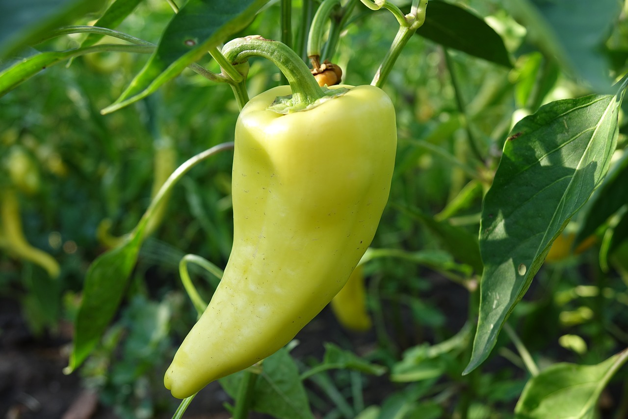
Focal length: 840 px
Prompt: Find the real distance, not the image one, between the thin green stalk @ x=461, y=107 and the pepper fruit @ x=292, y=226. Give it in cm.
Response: about 20.3 centimetres

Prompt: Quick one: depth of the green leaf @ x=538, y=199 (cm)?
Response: about 31.0 centimetres

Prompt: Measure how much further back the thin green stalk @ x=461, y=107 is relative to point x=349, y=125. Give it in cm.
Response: about 18.7 centimetres

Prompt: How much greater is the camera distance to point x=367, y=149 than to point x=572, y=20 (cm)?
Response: about 5.0 centimetres

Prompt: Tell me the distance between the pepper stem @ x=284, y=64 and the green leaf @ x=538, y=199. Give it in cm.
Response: about 10.7 centimetres

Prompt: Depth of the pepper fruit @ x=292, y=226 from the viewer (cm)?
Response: about 27.6 centimetres

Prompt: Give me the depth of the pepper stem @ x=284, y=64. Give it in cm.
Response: about 27.8 centimetres

